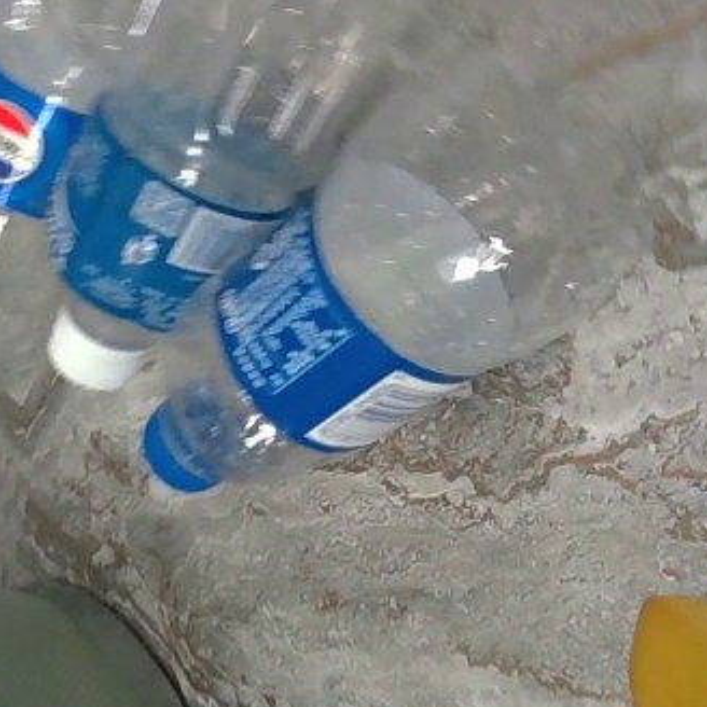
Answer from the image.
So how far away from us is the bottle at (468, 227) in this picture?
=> 17.2 cm
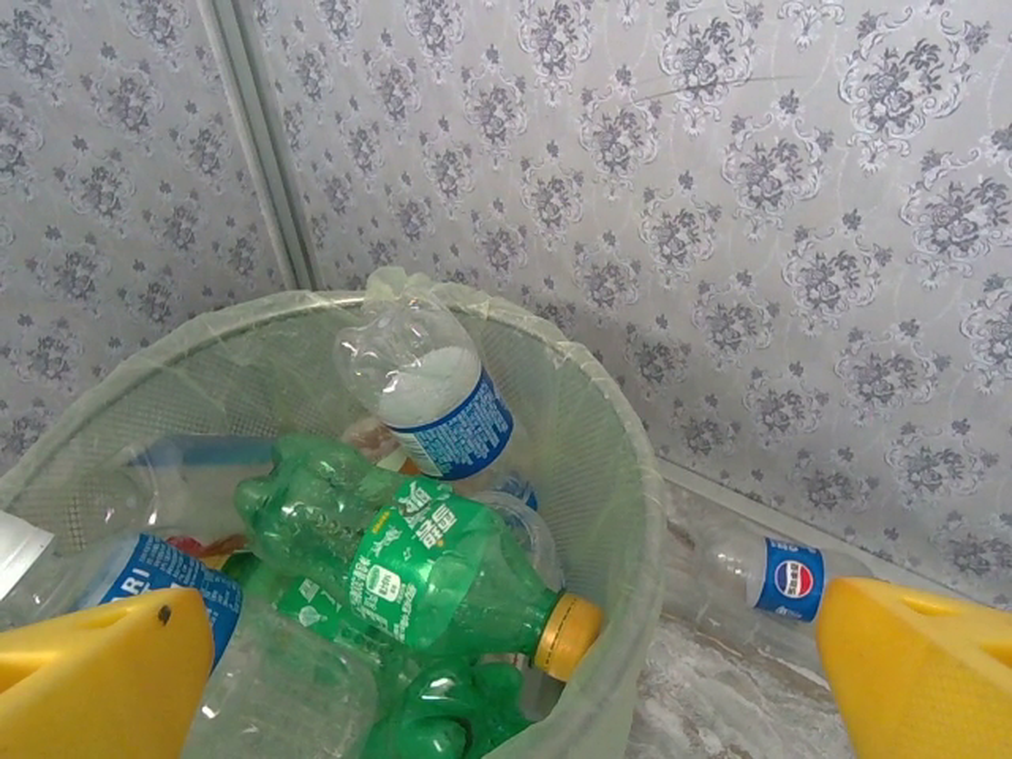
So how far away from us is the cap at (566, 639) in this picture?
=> 22.1 cm
